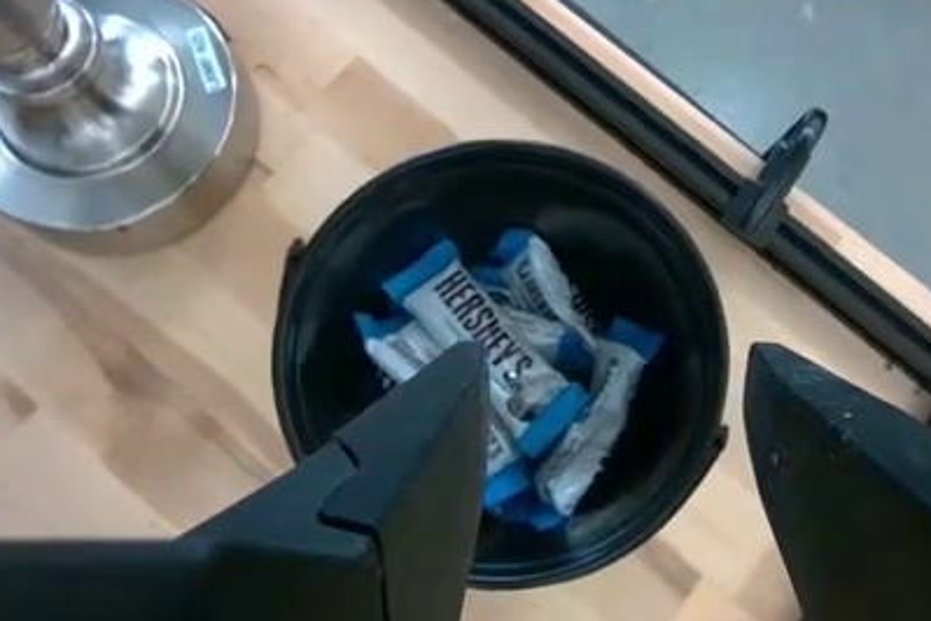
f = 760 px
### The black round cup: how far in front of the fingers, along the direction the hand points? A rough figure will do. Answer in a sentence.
The forward distance from the fingertips along the approach axis to the black round cup is 19 cm.

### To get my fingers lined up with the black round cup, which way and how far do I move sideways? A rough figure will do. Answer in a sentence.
Compared with the fingertips, the black round cup sits off to the side by 5 cm left.

